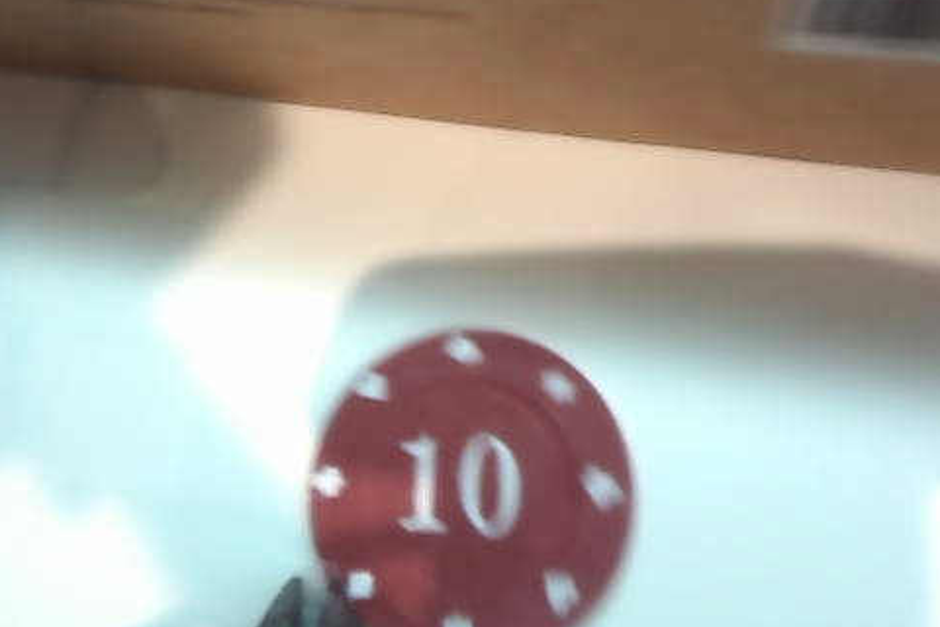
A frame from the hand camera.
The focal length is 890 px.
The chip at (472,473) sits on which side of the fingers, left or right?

right

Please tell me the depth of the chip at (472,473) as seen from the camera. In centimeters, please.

10.6 centimeters

